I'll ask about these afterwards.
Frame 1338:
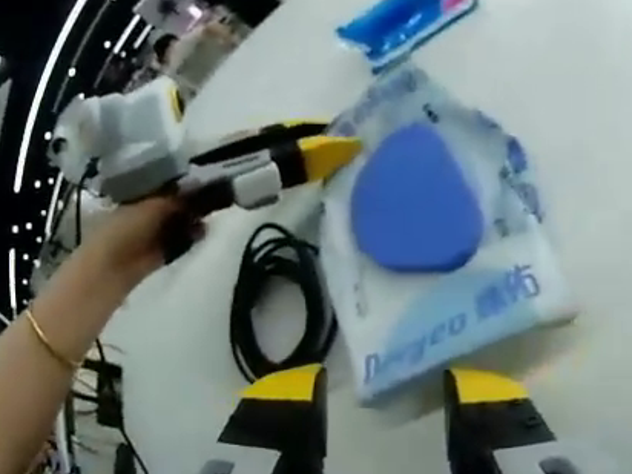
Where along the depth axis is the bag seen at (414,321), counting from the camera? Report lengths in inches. 5.4
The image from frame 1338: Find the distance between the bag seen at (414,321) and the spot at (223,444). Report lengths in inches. 3.8
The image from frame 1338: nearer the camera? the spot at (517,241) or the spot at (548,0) spot at (517,241)
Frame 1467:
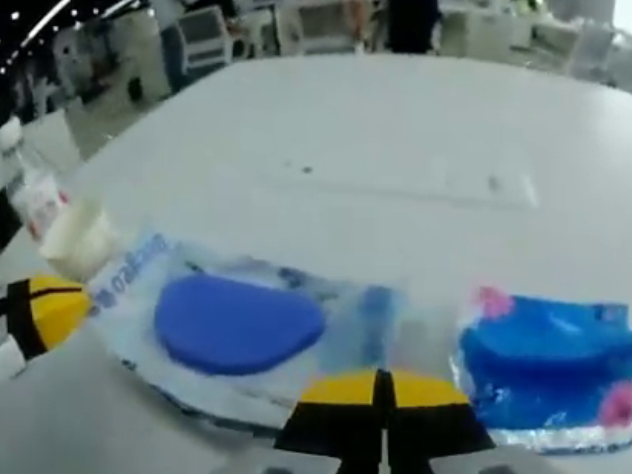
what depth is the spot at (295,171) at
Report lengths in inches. 13.8
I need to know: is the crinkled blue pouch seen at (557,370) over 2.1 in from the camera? yes
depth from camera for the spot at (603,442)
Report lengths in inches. 3.9
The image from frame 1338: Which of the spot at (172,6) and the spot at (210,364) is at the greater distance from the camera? spot at (172,6)
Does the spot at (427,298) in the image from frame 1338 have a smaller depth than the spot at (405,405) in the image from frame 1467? no
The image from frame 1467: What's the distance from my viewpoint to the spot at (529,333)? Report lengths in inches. 5.3
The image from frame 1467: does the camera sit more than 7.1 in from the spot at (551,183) yes
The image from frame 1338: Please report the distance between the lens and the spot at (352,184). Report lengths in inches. 8.5
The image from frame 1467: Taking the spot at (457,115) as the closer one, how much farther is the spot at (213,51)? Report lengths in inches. 74.4
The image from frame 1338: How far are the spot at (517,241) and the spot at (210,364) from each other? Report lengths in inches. 11.1
